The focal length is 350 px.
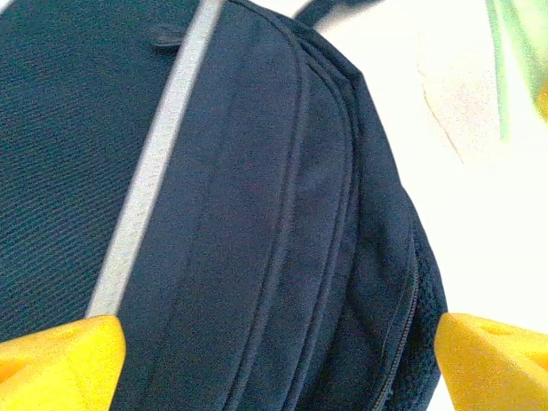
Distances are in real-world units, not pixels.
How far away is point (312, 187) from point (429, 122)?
0.153 metres

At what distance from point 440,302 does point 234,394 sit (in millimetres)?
113

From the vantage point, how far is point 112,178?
5.80 inches

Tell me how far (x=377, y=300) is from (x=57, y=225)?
14.8 cm

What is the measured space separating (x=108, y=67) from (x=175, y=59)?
0.033 metres

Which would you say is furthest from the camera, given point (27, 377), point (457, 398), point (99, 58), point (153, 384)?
point (99, 58)

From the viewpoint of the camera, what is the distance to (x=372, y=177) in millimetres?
184

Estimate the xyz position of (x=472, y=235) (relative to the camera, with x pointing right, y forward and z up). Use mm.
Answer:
(142, 249, -22)

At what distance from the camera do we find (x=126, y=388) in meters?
0.125

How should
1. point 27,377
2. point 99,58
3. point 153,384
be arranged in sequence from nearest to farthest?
1. point 27,377
2. point 153,384
3. point 99,58

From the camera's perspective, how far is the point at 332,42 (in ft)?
0.940

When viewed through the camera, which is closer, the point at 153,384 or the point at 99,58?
the point at 153,384

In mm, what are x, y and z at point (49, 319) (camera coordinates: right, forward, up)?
(-82, 127, -42)

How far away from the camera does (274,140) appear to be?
160 millimetres

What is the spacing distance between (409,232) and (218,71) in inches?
4.91

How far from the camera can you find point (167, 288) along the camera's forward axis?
0.135m

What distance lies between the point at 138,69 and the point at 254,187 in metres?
0.084

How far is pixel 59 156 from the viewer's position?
5.91 inches

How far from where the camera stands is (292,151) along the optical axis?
15.8 centimetres

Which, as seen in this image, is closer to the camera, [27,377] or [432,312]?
[27,377]

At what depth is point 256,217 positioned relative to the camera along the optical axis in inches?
5.78

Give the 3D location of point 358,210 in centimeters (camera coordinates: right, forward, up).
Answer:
(4.5, 18.6, -0.3)

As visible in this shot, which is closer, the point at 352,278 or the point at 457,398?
the point at 457,398
